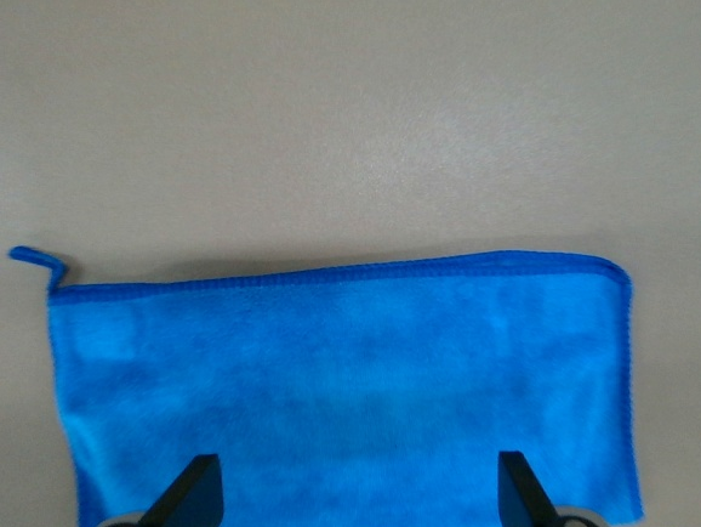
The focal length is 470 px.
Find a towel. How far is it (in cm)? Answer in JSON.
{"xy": [357, 395], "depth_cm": 24.2}
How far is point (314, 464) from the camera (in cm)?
24.8
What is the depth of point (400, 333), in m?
0.24
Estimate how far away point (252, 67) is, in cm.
21.9
